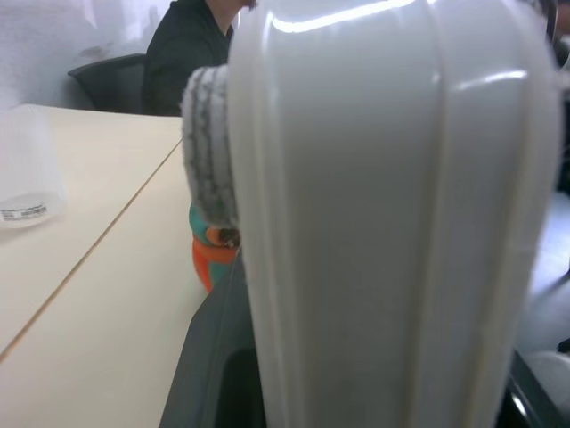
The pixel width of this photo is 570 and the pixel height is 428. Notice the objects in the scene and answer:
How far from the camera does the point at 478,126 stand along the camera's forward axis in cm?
4.8

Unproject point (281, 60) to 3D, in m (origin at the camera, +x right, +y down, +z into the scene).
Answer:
(0.000, -0.022, 0.049)

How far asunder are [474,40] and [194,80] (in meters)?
0.04

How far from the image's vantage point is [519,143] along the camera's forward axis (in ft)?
0.16

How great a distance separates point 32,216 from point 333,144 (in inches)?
18.26

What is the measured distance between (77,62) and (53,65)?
2.33 inches

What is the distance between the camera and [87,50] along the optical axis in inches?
32.77

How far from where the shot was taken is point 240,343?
2.31 inches

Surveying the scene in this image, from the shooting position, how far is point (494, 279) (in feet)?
0.18

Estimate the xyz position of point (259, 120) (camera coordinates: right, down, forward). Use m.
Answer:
(-0.004, -0.013, 0.049)

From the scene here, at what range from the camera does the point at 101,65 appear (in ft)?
2.82

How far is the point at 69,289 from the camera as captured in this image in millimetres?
323

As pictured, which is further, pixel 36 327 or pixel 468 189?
pixel 36 327

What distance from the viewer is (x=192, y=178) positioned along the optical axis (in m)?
0.06

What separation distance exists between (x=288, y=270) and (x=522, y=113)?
3.9 centimetres

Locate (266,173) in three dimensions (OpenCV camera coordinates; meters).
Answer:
(-0.003, -0.006, 0.051)

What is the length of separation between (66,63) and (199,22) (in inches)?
12.56

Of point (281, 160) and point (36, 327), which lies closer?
point (281, 160)

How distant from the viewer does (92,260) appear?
35.5 cm

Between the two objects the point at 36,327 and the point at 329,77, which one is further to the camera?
the point at 36,327

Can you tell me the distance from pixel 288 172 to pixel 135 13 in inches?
44.71
